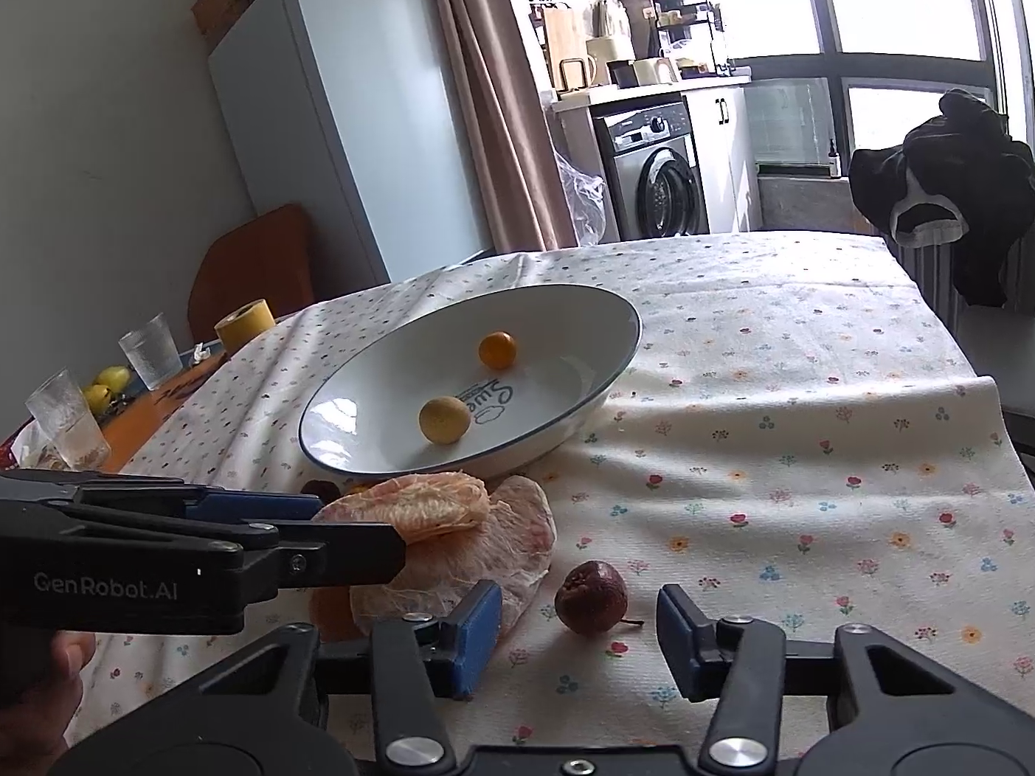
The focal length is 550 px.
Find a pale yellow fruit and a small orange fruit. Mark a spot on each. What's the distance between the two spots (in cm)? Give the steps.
Pale yellow fruit: at (445, 419), depth ≈ 28.8 cm
Small orange fruit: at (498, 349), depth ≈ 34.6 cm
Difference across the image ≈ 5.3 cm
Depth difference = 34.6 - 28.8 = 5.8 cm
Total distance = √(difference across the image² + depth difference²) = √(5.3² + 5.8²) = 7.9 cm
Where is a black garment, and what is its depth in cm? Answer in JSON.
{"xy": [961, 156], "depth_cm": 74.9}
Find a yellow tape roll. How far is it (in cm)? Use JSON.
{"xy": [252, 319], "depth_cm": 59.9}
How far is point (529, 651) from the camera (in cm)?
18.8
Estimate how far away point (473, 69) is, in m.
1.052
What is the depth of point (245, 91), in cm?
93.4
